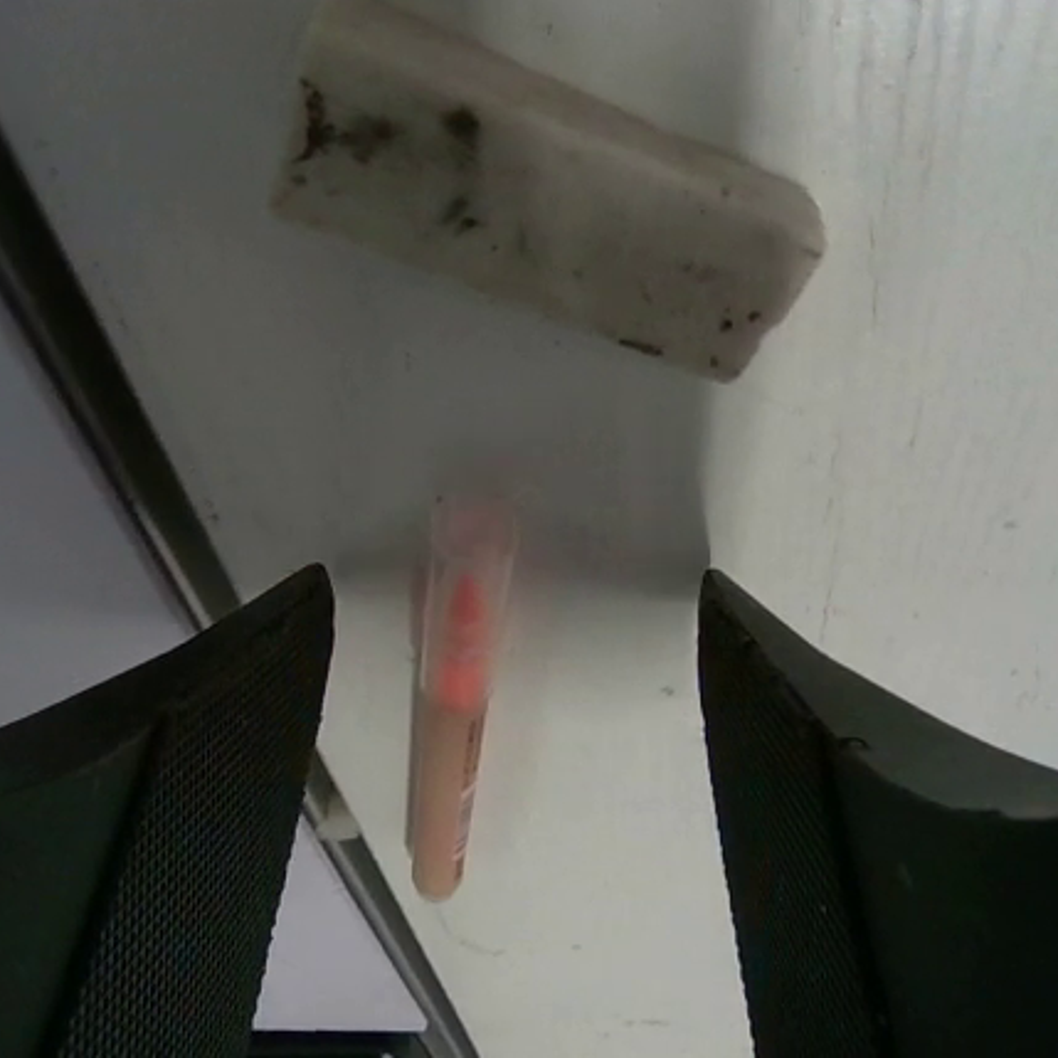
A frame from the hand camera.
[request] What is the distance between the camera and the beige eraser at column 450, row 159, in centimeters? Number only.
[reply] 9.0
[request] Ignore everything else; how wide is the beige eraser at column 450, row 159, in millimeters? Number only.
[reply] 21
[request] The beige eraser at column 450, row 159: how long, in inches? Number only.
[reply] 2.1
